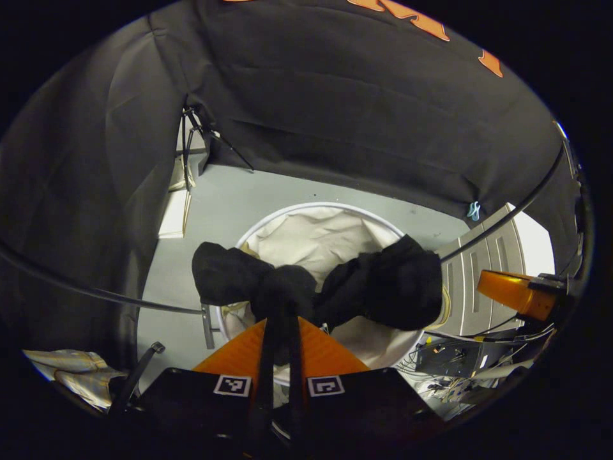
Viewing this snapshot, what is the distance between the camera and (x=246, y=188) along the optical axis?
3.093 ft

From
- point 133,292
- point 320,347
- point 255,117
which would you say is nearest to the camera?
point 320,347

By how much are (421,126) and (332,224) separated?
679 millimetres

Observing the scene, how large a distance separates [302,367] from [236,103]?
3.295 ft

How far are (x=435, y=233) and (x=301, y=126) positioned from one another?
0.964 metres

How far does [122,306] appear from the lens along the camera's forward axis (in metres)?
0.510

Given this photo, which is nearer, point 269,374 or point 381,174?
point 269,374

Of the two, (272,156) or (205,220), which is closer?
(205,220)

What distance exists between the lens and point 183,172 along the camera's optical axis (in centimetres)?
84.0

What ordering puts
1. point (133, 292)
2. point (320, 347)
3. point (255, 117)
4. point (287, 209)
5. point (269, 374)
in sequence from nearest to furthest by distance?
point (269, 374) → point (320, 347) → point (287, 209) → point (133, 292) → point (255, 117)

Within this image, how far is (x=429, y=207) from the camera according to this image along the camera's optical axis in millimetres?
1045

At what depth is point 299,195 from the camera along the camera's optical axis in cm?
97.0

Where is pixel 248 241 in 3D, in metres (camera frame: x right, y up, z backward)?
(-0.100, -0.022, -0.343)

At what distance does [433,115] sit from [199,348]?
1.372 m

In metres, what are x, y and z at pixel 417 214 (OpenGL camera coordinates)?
(0.642, 0.098, -1.052)

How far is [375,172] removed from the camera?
0.982 metres

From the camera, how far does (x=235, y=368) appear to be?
0.077 meters

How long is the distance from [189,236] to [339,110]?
0.890m

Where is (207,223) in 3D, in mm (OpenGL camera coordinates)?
(-438, 35, -828)

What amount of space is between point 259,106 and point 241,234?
651mm

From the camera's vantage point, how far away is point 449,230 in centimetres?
104.9

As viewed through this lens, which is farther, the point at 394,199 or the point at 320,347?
the point at 394,199

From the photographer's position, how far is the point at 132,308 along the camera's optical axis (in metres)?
0.550
